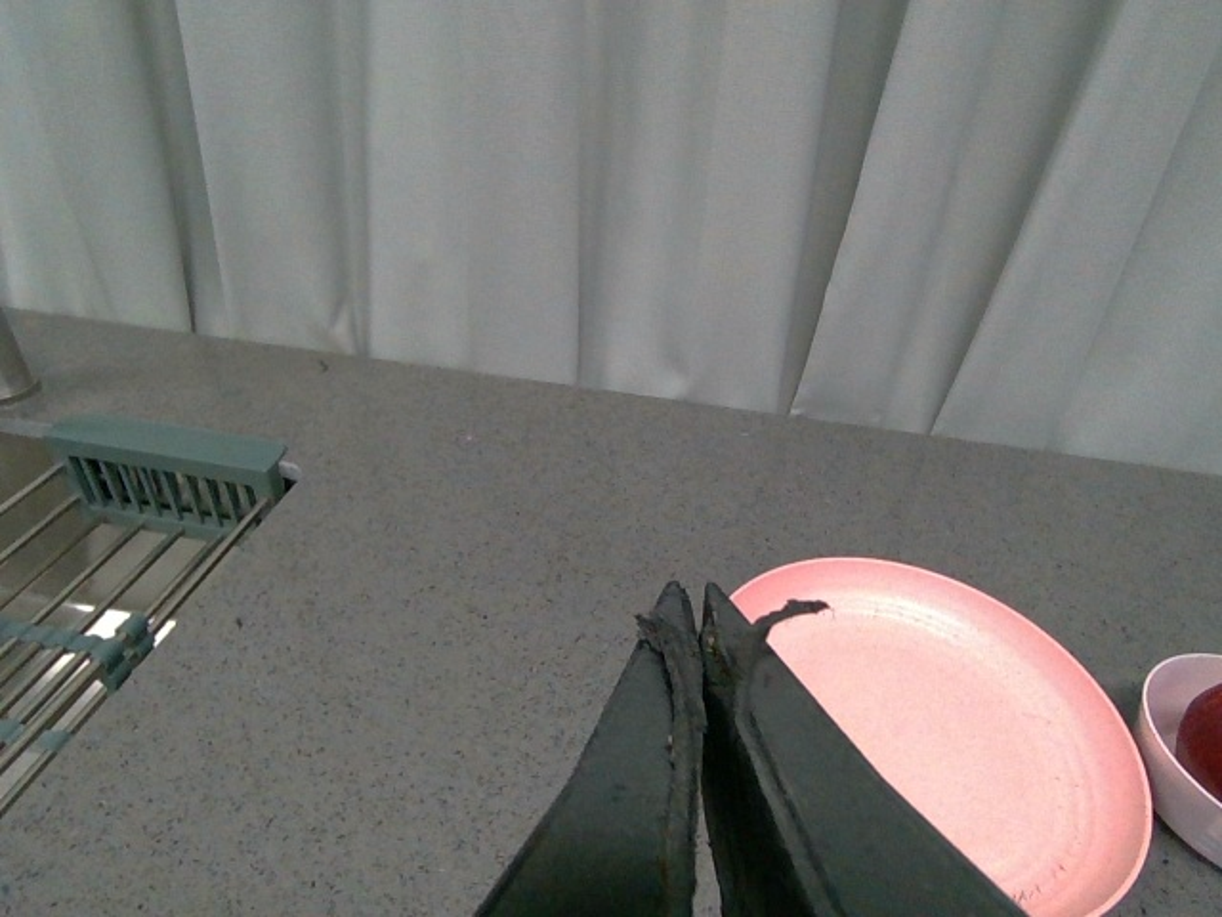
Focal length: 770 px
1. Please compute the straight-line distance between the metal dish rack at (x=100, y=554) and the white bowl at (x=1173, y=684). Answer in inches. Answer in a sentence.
Going straight from the metal dish rack at (x=100, y=554) to the white bowl at (x=1173, y=684) covers 30.2 inches.
